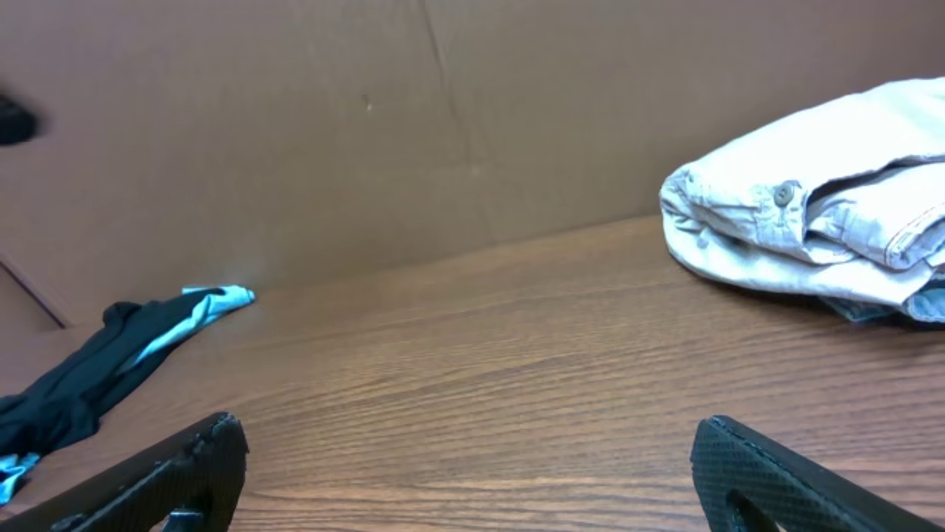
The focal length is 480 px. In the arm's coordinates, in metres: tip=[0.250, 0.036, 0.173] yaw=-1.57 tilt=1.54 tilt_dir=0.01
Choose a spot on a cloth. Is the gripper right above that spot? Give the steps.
Cloth: pixel (805, 209)
Where the gripper would land: below the image
Offset right in the image ~ 0.214 m
Offset up in the image ~ 0.248 m
Image right, in the arm's axes = (cos(yaw), sin(yaw)) = (cos(-1.57), sin(-1.57)) = (0.001, -1.000)
Image up, in the arm's axes = (-sin(yaw), cos(yaw)) = (1.000, 0.001)
Move = offset right * image right + offset up * image up = 0.214 * (0.001, -1.000) + 0.248 * (1.000, 0.001) = (0.248, -0.214) m
Goal = tip + move = (0.250, 0.036) + (0.248, -0.214) = (0.498, -0.178) m
Distance to move = sqrt(0.248**2 + (-0.214)**2) = 0.328 m
Lined up (within 0.02 m)? 0.328 >= 0.02, so no
